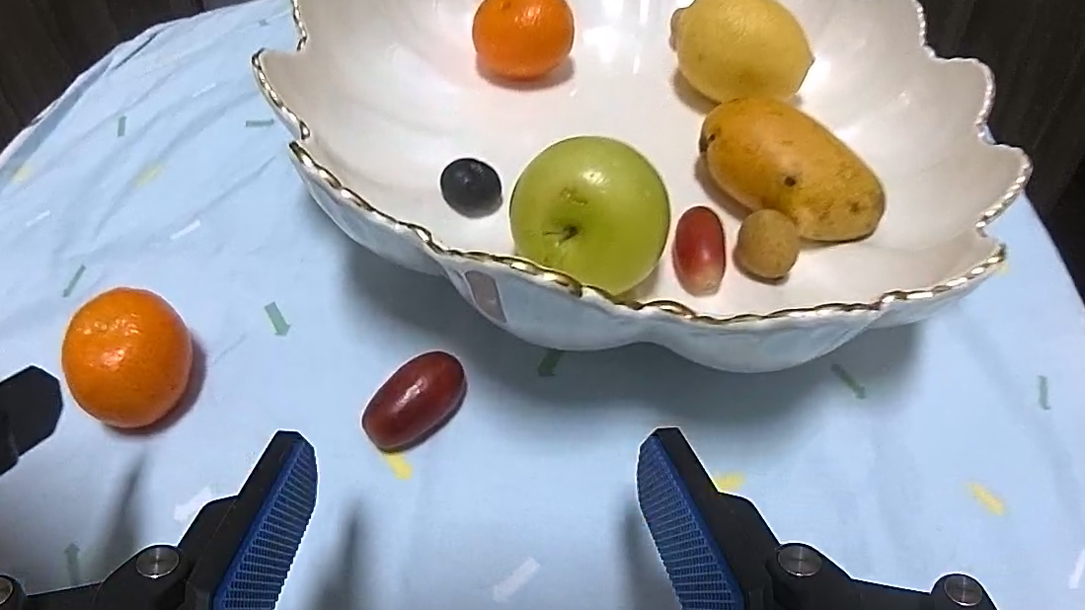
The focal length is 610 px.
1. After rotating the image 360 degrees, is the mango on the right or left of the dark red oval fruit @ x=413, y=400?
Right.
2. If the green apple is going to bump into the dark red oval fruit @ x=413, y=400 by moving sideways, it has to move which way in the picture, left or right?
Left.
3. From the viewpoint of someone looking back toward the camera, is the mango right of the green apple?
No.
4. If the image centre were the origin and the x-axis pointed right, would the white scalloped bowl @ x=367, y=73's x value be negative or positive?
Negative.
5. If the mandarin @ x=522, y=31 were turned to face away from the lemon, which way would it face in the image, left or right?
Left.
6. If a divider were set up midway between the mandarin @ x=522, y=31 and the lemon, which compartment would the mandarin @ x=522, y=31 end up in, from the camera's view: right or left?
Left.
